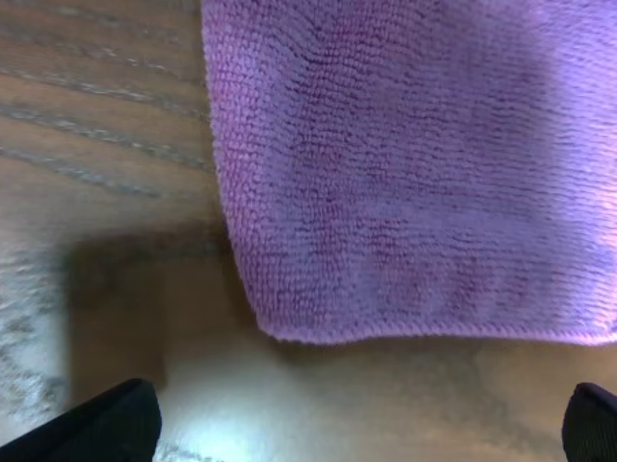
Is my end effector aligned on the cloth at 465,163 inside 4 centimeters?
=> no
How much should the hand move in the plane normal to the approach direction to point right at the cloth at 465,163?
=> Shift 2.8 centimeters right and 4.2 centimeters up.
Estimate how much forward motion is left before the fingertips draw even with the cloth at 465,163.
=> About 4.1 centimeters along the axis.
